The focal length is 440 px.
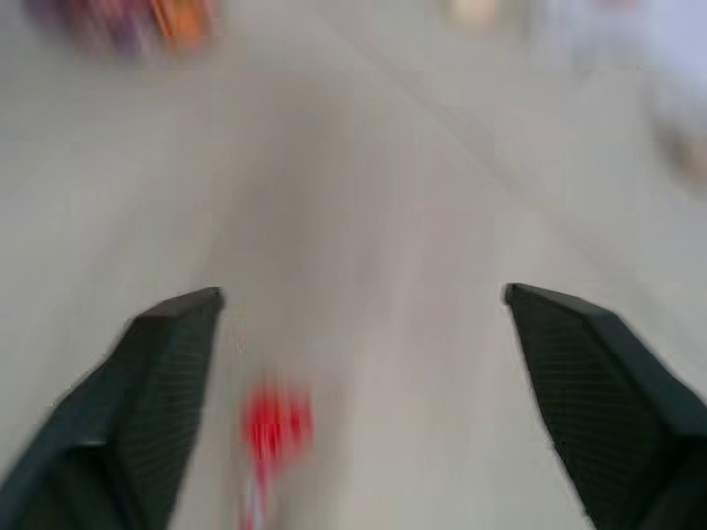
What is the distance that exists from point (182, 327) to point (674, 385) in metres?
0.076

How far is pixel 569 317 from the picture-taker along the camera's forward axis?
0.077 metres

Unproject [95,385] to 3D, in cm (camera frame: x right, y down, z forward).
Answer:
(-3.6, 1.7, 6.2)

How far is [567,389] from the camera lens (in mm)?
77

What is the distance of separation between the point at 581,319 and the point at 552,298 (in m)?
0.011

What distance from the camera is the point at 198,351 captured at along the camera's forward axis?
0.082 m

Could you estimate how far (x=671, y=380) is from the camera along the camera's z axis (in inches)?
2.44

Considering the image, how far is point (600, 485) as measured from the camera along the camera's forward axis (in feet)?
0.227

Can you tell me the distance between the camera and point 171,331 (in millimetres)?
72

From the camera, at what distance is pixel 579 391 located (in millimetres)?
73

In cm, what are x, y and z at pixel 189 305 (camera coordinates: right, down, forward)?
(-3.1, 0.8, 8.5)

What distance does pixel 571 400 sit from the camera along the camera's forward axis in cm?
7.6

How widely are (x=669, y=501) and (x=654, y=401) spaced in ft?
0.046

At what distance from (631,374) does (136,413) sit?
0.232 feet

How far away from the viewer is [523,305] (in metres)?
0.097

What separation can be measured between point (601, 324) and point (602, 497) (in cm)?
2.7

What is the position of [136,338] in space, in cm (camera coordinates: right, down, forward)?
(-3.4, 1.2, 7.0)
